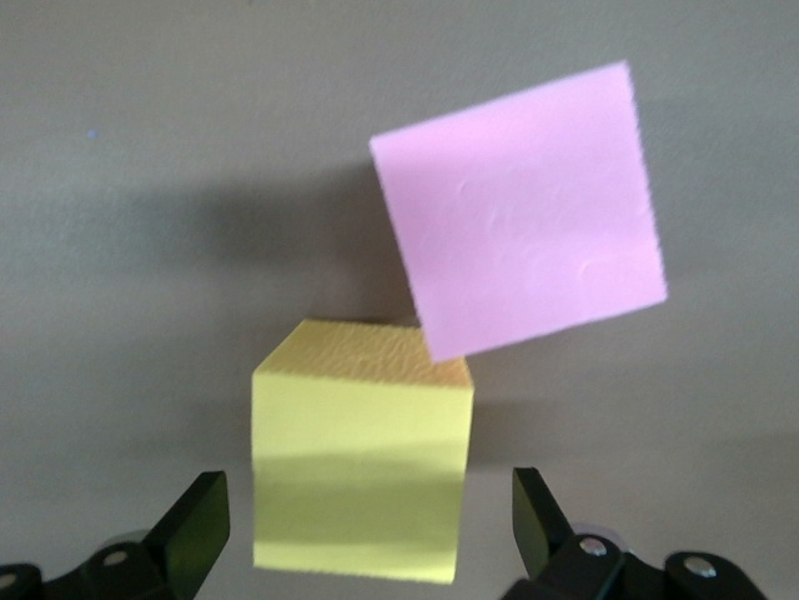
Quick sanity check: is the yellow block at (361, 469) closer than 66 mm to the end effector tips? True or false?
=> true
